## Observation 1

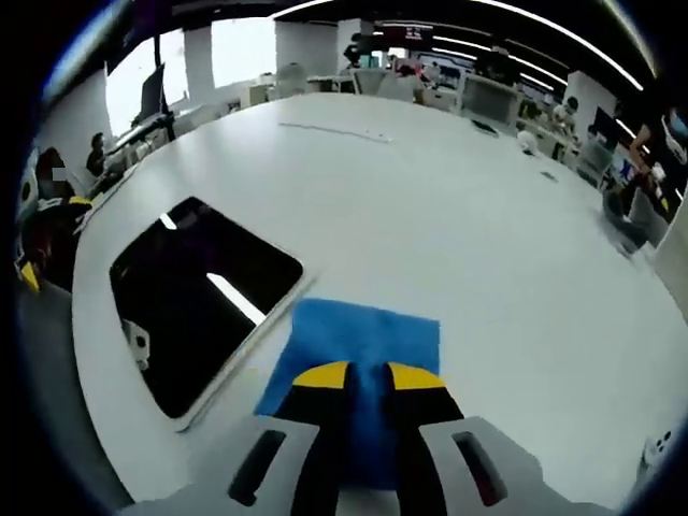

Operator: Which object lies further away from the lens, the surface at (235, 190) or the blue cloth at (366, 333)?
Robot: The surface at (235, 190)
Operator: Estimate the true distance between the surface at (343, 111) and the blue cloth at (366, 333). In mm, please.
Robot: About 667 mm
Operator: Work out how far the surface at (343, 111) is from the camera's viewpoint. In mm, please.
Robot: About 572 mm
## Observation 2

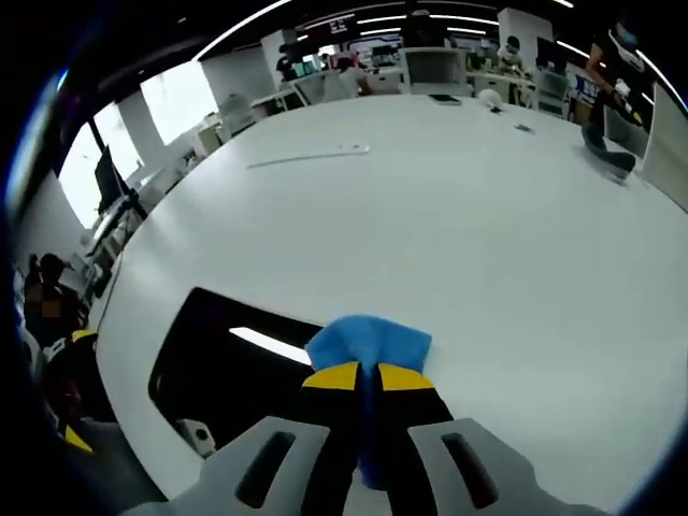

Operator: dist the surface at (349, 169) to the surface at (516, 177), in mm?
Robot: About 260 mm
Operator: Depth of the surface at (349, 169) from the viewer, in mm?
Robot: About 337 mm
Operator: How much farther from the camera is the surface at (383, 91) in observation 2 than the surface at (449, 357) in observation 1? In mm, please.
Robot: 1787 mm
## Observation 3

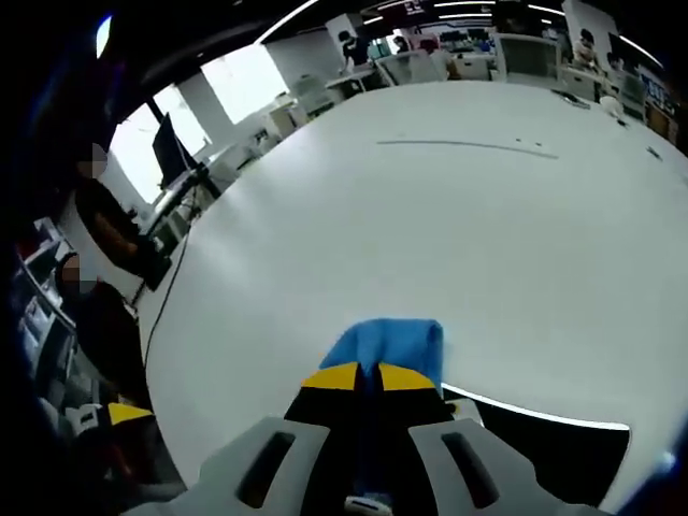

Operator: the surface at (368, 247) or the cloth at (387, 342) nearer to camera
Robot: The cloth at (387, 342)
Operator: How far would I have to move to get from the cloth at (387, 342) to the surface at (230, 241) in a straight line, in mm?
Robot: About 334 mm
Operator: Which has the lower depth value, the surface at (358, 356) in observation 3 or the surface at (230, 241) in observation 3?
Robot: The surface at (358, 356) in observation 3
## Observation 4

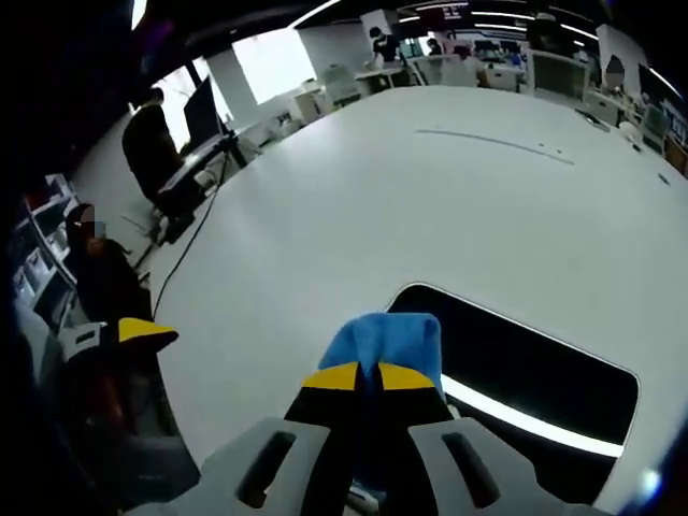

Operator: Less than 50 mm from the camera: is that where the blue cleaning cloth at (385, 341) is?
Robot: Nope
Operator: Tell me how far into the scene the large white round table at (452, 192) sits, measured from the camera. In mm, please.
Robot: About 235 mm
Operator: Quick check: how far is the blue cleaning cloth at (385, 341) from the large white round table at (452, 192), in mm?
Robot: About 193 mm
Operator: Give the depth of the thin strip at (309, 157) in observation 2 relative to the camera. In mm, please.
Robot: About 409 mm
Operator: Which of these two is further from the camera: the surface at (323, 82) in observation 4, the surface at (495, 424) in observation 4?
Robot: The surface at (323, 82) in observation 4
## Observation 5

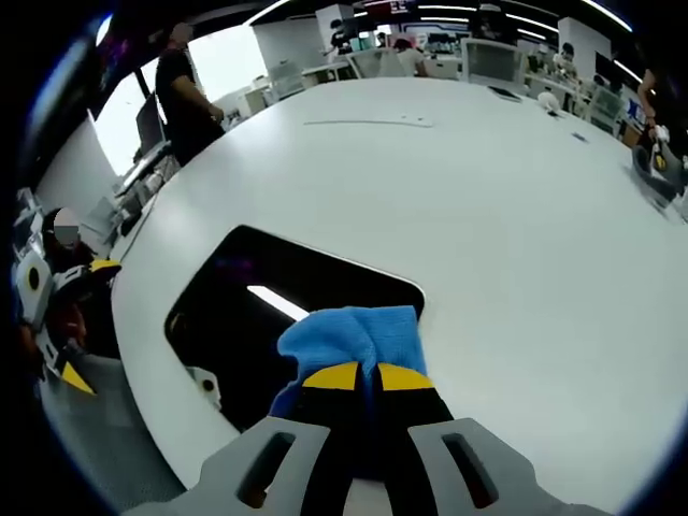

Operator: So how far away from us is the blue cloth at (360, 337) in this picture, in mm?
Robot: About 121 mm
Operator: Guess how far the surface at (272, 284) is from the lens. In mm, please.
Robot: About 184 mm
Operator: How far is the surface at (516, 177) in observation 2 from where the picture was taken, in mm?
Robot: About 262 mm
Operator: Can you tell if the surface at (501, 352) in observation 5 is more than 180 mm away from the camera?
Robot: Nope
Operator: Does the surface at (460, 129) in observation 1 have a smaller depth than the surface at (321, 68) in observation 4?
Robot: Yep
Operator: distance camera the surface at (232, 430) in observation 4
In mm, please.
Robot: About 130 mm
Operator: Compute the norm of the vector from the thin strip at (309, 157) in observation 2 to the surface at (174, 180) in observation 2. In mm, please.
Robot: About 5002 mm
